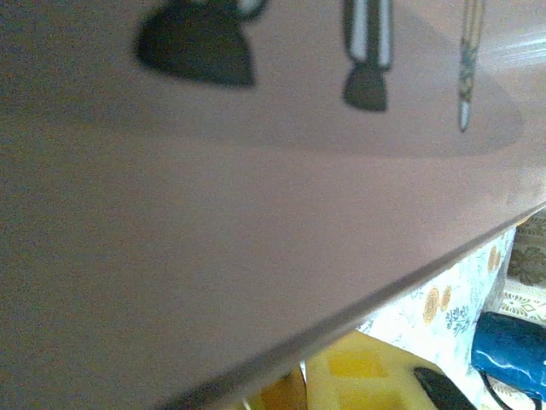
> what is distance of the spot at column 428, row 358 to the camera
31.7 cm
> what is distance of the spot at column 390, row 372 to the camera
6.1 cm
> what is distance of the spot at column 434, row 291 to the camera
30.1 cm
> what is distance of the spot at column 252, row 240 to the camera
5.0 cm
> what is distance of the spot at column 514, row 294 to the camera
58.2 cm
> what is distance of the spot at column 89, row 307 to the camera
3.9 cm
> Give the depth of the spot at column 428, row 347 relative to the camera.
31.2 cm
